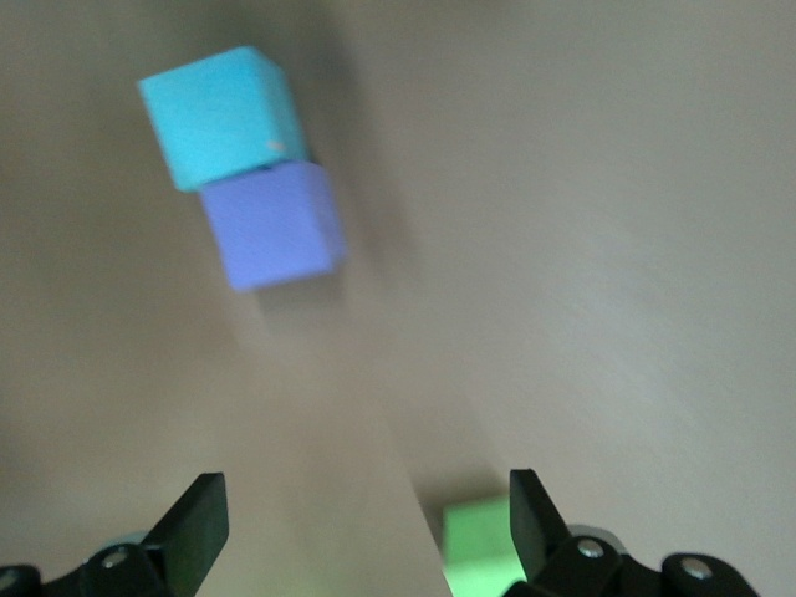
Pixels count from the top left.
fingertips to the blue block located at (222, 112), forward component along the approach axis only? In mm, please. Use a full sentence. Only counting the approach direction, the blue block located at (222, 112) is forward of the fingertip plane by 107 mm.
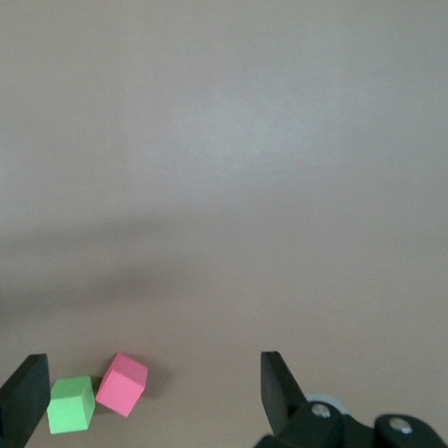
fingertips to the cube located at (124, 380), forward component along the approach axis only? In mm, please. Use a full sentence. Only counting the approach direction, the cube located at (124, 380) is forward of the fingertip plane by 377 mm.
